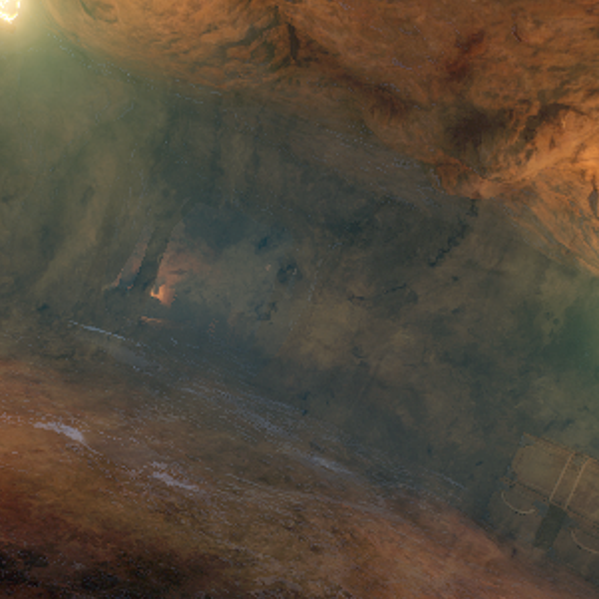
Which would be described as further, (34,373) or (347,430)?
(347,430)

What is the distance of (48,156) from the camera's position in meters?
13.1

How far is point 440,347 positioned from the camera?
15464 millimetres

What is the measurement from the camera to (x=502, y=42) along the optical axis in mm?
6408

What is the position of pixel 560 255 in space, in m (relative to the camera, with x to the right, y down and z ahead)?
(4.20, -0.64, 10.59)

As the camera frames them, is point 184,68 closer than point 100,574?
No

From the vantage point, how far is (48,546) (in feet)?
14.3

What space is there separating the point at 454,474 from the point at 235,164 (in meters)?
8.47

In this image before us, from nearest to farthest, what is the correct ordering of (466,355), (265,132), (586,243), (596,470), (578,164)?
1. (578,164)
2. (586,243)
3. (596,470)
4. (265,132)
5. (466,355)

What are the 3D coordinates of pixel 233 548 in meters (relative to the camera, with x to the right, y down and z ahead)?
(-0.58, 2.21, 5.37)

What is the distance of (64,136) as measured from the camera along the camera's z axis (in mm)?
13258

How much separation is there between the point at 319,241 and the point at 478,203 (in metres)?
5.43

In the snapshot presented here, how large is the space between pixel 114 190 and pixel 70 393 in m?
7.57

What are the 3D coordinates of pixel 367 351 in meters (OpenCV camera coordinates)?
(1.60, 1.32, 15.26)

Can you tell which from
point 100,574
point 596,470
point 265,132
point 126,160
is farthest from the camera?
point 126,160

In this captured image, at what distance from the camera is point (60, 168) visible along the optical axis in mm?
14308

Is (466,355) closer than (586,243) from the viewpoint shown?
No

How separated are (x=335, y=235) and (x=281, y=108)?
20.4ft

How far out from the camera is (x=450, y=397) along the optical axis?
15.2 metres

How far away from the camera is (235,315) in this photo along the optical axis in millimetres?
23169

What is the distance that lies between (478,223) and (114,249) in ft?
30.2

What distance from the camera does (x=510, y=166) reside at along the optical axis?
301 inches

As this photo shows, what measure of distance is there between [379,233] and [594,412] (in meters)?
6.34
